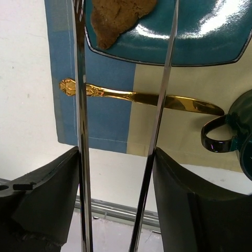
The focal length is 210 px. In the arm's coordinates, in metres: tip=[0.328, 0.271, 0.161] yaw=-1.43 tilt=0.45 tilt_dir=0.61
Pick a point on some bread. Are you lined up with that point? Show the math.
Bread: pixel (115, 18)
Where the gripper would land: (144, 92)
Gap right in the picture ~ -0.025 m
Gap up in the picture ~ 0.087 m
Picture right, in the arm's axes = (cos(yaw), sin(yaw)) = (cos(-1.43), sin(-1.43)) = (0.140, -0.990)
Picture up, in the arm's axes = (-sin(yaw), cos(yaw)) = (0.990, 0.140)
Move = gap right * picture right + gap up * picture up = -0.025 * (0.140, -0.990) + 0.087 * (0.990, 0.140) = (0.083, 0.037) m
Goal = tip + move = (0.328, 0.271) + (0.083, 0.037) = (0.411, 0.308) m
Length of the move = sqrt(0.083**2 + 0.037**2) = 0.091 m
Lined up (within 0.02 m)? 0.091 >= 0.02, so no
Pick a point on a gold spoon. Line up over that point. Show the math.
Gold spoon: pixel (141, 96)
Where the gripper would land: (144, 92)
Gap right in the picture ~ -0.004 m
Gap up in the picture ~ -0.006 m
Picture right, in the arm's axes = (cos(yaw), sin(yaw)) = (cos(-1.43), sin(-1.43)) = (0.140, -0.990)
Picture up, in the arm's axes = (-sin(yaw), cos(yaw)) = (0.990, 0.140)
Move = gap right * picture right + gap up * picture up = -0.004 * (0.140, -0.990) + (-0.006) * (0.990, 0.140) = (-0.006, 0.003) m
Goal = tip + move = (0.328, 0.271) + (-0.006, 0.003) = (0.322, 0.274) m
Length of the move = sqrt((-0.006)**2 + 0.003**2) = 0.007 m
Already lined up (within 0.02 m)? 0.007 < 0.02, so yes
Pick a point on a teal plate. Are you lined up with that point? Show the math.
Teal plate: pixel (209, 37)
Where the gripper would land: (144, 92)
Gap right in the picture ~ 0.067 m
Gap up in the picture ~ 0.071 m
Picture right, in the arm's axes = (cos(yaw), sin(yaw)) = (cos(-1.43), sin(-1.43)) = (0.140, -0.990)
Picture up, in the arm's axes = (-sin(yaw), cos(yaw)) = (0.990, 0.140)
Move = gap right * picture right + gap up * picture up = 0.067 * (0.140, -0.990) + 0.071 * (0.990, 0.140) = (0.080, -0.056) m
Goal = tip + move = (0.328, 0.271) + (0.080, -0.056) = (0.408, 0.215) m
Length of the move = sqrt(0.080**2 + (-0.056)**2) = 0.098 m
Lined up (within 0.02 m)? 0.098 >= 0.02, so no
